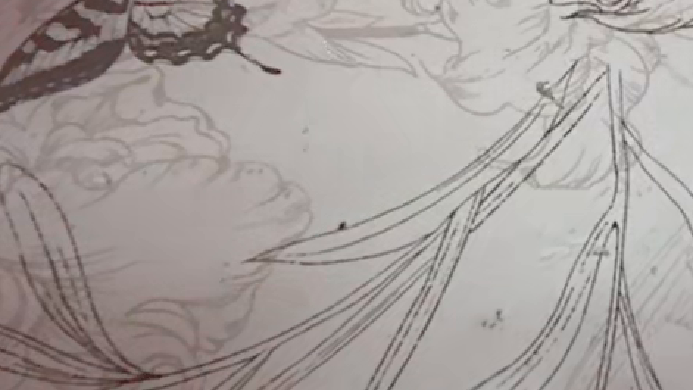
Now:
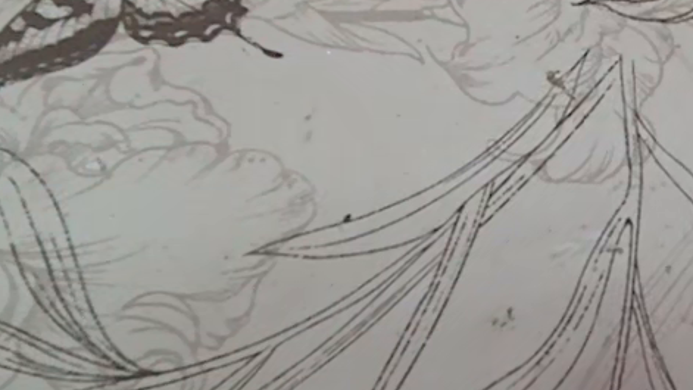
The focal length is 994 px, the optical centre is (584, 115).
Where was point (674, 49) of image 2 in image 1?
[660, 59]
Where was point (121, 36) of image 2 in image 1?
[127, 56]
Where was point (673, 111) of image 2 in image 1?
[658, 118]
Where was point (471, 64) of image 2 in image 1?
[463, 76]
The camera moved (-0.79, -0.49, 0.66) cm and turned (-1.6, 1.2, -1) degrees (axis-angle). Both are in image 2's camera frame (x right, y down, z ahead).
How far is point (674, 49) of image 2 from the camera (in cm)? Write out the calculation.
Same point in image 1: (660, 59)
Lens distortion: small
Without the rotation = (660, 59) rotated by (1.6, -1.2, 1) degrees = (640, 32)
Disparity in x = 640 - 674 = -34 px
Pixels from centre = 640 - 584 = 56 px
Depth = (focal length · move right - pixels from centre · move ahead) / disparity = (994 · (-0.79) - 56 · 0.66) / (-34) = (-785.26 - 36.96) / (-34) = -822.22 / (-34) = 24.2 cm
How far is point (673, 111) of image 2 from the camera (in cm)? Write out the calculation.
Same point in image 1: (658, 118)
Lens distortion: small
Without the rotation = (658, 118) rotated by (1.6, -1.2, 1) degrees = (637, 91)
Disparity in x = 637 - 673 = -36 px
Pixels from centre = 637 - 584 = 53 px
Depth = (focal length · move right - pixels from centre · move ahead) / disparity = (994 · (-0.79) - 53 · 0.66) / (-36) = (-785.26 - 34.98) / (-36) = -820.24 / (-36) = 22.8 cm
